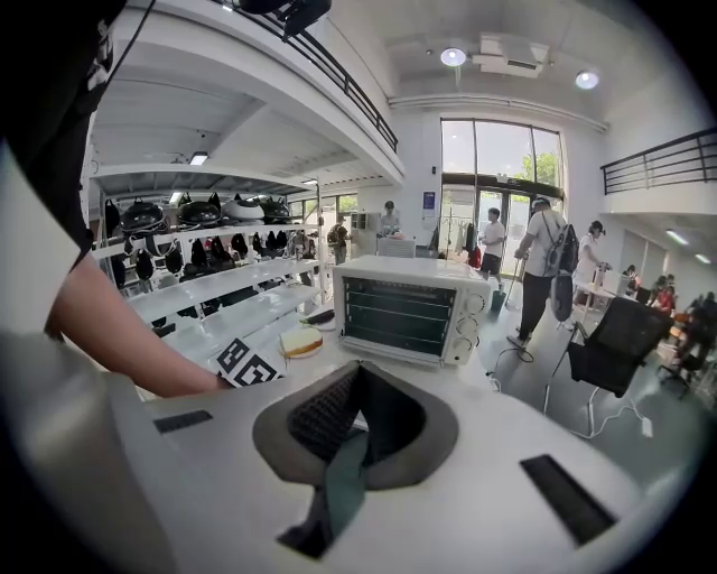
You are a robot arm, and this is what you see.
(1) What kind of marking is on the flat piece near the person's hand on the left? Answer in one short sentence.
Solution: It has black-and-white square marker patterns on it.
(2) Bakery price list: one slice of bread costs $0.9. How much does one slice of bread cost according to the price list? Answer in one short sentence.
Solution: One slice of bread costs $0.9.
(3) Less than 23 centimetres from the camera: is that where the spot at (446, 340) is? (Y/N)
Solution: N
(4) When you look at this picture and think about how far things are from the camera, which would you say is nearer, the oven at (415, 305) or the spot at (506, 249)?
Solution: oven at (415, 305)
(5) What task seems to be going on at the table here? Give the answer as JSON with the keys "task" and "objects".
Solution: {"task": "apparently toasting bread", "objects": ["bread", "toaster oven"]}
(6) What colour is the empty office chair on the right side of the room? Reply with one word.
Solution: Black
